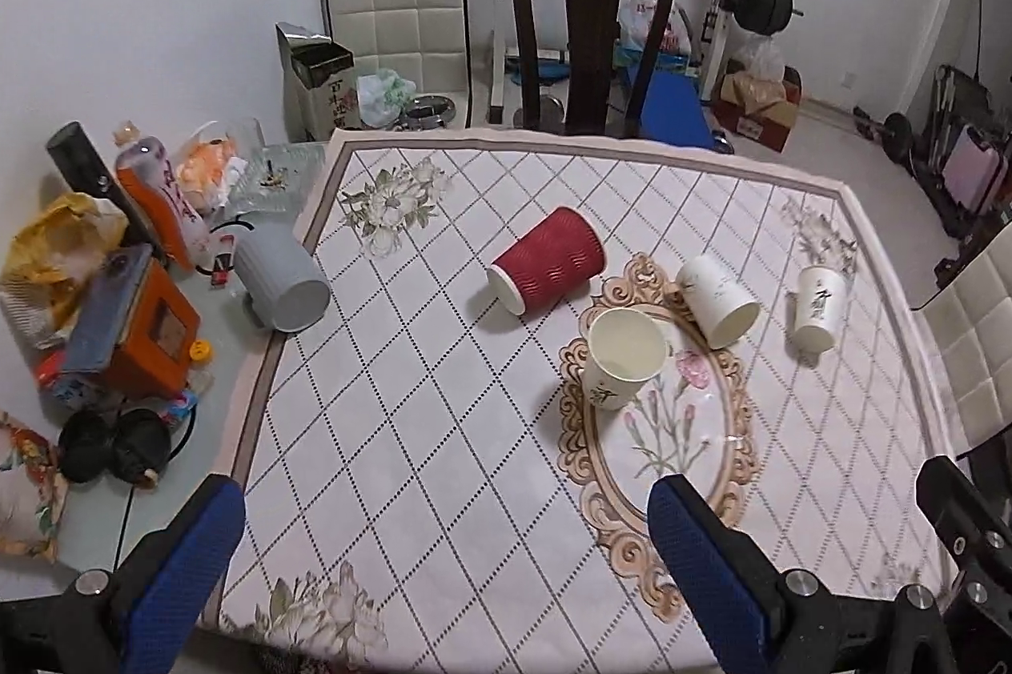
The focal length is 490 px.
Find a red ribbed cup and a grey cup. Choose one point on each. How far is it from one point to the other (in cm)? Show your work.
Red ribbed cup: at (561, 251), depth ~ 48.7 cm
Grey cup: at (281, 277), depth ~ 48.7 cm
Offset in the image plane ~ 28.9 cm
Depth offset = 48.7 - 48.7 = 0.0 cm
Distance = sqrt(offset in the image plane**2 + depth offset**2) = sqrt(28.9**2 + 0.0**2) = 28.9 cm
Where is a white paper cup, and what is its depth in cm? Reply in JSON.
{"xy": [628, 349], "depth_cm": 42.0}
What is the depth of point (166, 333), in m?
0.483
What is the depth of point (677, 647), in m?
0.333
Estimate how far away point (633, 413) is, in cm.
46.2
